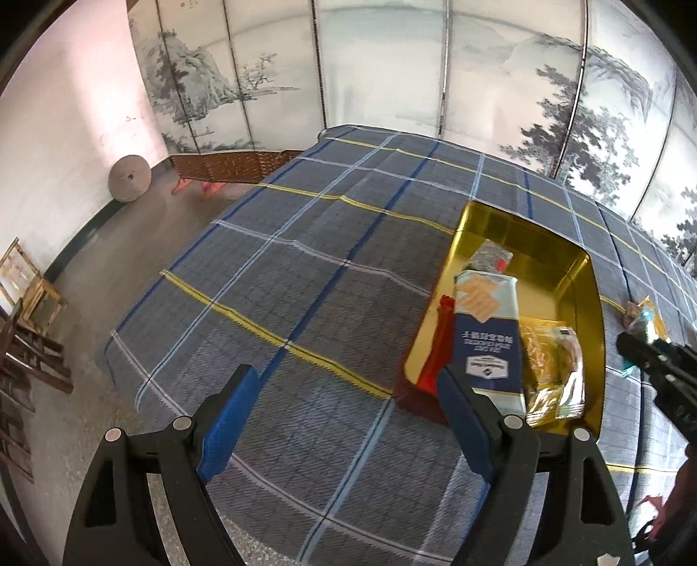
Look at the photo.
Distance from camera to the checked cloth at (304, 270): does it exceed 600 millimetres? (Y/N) N
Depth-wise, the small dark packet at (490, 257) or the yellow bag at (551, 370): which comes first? the yellow bag
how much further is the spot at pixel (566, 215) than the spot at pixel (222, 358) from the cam 123 millimetres
